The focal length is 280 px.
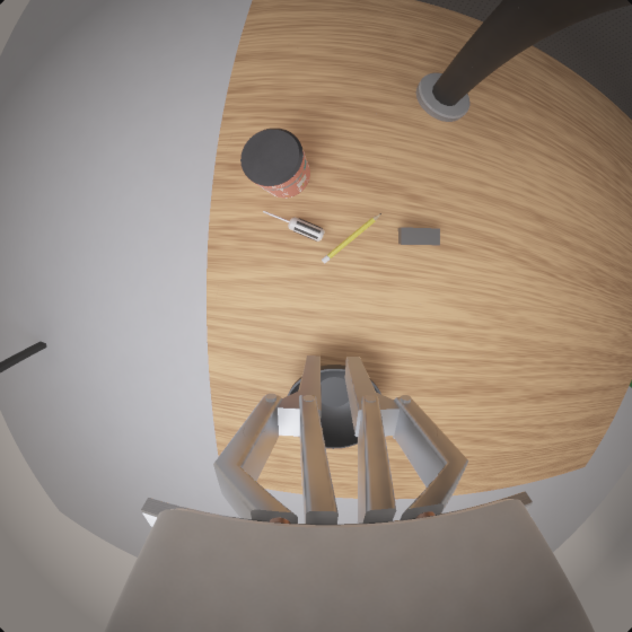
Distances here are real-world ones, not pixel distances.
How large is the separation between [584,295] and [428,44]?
581 millimetres

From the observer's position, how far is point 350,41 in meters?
0.298

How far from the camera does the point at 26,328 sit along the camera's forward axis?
140.8 cm

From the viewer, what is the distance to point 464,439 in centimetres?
49.8

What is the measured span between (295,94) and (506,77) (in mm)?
402

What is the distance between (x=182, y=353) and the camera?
1330mm

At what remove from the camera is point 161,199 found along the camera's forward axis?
1108 mm

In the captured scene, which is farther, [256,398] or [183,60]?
[183,60]

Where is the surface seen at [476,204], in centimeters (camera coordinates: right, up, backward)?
(26.0, 18.0, -37.0)

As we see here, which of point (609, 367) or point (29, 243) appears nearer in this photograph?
point (609, 367)

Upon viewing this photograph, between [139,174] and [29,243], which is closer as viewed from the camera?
[139,174]

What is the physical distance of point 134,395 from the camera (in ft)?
4.749

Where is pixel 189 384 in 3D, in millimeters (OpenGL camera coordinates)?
(-700, -376, -1382)

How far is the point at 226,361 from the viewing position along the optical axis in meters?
0.472

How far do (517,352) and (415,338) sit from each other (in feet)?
0.750

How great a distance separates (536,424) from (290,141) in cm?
76.1

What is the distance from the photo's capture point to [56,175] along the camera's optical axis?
1.061 m
